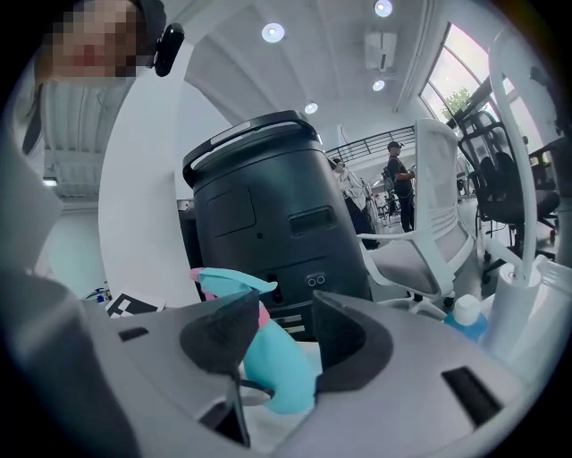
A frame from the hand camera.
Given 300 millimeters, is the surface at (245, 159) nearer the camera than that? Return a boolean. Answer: false
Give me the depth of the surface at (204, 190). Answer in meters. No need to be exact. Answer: 0.41 meters
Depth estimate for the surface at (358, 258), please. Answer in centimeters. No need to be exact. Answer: 37 centimeters
